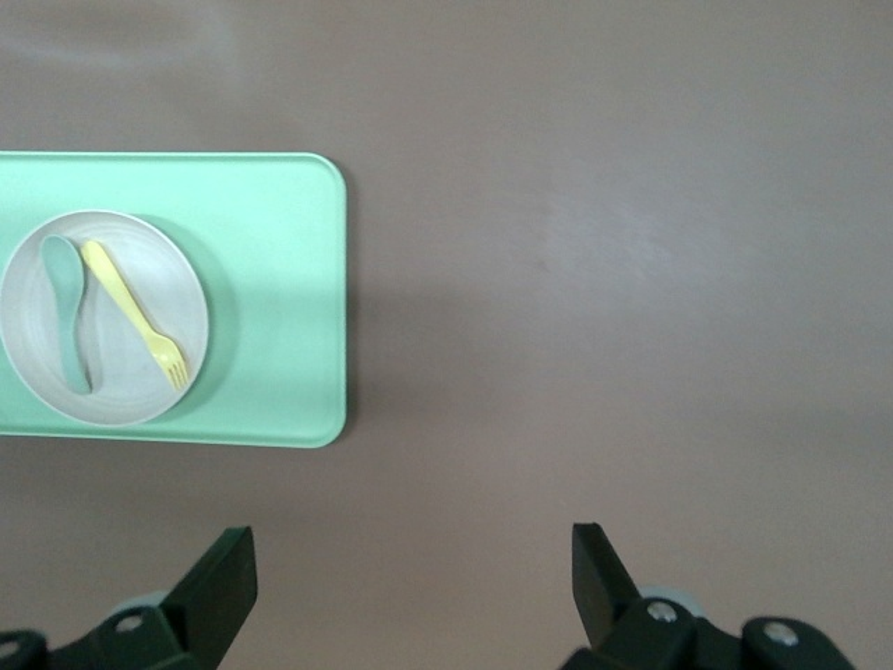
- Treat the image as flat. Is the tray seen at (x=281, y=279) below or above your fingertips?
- Above
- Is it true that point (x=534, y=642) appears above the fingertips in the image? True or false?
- False
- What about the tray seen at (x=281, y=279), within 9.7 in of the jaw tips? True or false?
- False
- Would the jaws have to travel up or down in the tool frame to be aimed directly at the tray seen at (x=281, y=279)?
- Up
